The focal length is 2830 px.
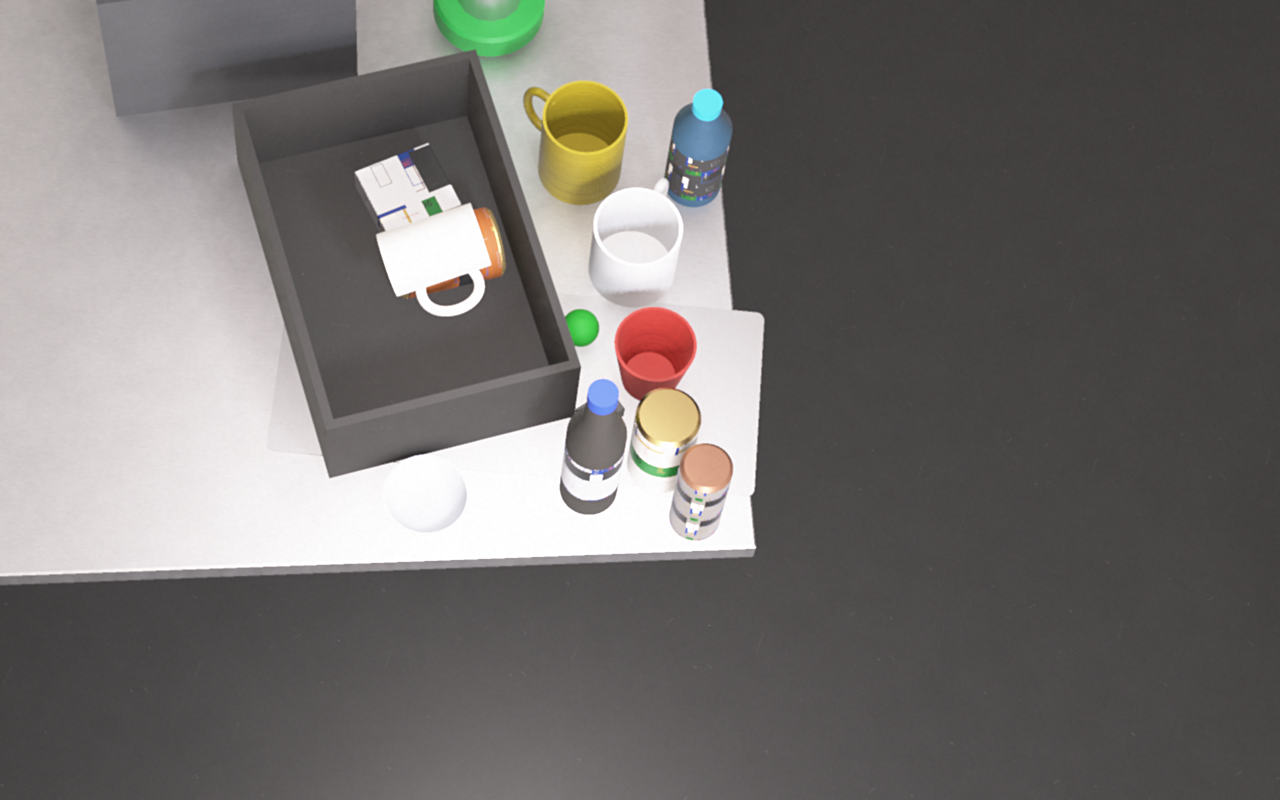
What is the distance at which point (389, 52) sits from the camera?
3.079 metres

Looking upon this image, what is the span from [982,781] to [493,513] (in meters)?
0.890

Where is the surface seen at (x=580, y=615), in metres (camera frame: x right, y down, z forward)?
(-0.074, 0.267, 3.501)

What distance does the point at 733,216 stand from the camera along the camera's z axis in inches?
147.81

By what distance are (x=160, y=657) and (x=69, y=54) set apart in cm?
78.9

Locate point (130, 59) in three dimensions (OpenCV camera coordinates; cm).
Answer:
(-52.7, -35.2, 292.3)

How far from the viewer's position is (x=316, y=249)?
2966mm

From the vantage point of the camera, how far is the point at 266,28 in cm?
292.1

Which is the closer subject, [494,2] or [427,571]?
[494,2]

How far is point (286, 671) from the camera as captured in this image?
3.441 meters

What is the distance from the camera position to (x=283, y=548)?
2.828 m

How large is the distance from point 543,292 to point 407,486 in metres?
0.240

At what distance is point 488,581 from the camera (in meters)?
3.511

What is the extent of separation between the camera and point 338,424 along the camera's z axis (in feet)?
9.043

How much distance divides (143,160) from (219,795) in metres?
0.815

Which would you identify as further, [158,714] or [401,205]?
[158,714]
